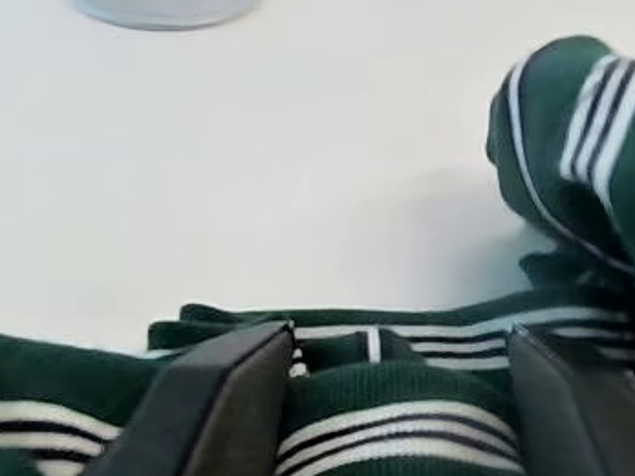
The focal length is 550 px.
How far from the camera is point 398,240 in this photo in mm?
135

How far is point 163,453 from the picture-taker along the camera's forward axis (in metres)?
0.06

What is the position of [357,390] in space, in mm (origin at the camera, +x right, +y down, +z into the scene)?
(6, 24, 86)

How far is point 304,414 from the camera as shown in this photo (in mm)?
86

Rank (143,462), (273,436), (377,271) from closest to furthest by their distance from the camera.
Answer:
1. (143,462)
2. (273,436)
3. (377,271)

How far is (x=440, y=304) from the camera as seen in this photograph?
0.404 feet

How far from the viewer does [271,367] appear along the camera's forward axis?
0.279ft

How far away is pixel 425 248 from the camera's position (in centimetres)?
13.4

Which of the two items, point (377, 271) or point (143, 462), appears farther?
point (377, 271)

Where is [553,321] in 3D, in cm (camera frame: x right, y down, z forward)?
(4.7, 1.7, 10.5)

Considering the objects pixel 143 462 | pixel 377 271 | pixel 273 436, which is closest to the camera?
pixel 143 462

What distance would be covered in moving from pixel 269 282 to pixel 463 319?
0.04 metres

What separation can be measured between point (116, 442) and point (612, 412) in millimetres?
58

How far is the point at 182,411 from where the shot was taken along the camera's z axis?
67mm

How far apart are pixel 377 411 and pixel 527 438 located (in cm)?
2.3

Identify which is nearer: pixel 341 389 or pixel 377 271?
pixel 341 389

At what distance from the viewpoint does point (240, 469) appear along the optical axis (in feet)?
0.23

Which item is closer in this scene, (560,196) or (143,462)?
(143,462)

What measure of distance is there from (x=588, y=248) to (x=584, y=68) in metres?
0.03

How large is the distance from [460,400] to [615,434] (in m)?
0.03

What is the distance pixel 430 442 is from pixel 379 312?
0.04m

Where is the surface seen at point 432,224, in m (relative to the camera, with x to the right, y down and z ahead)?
(0.029, -0.003, 0.139)

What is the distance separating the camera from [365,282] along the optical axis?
12.7cm
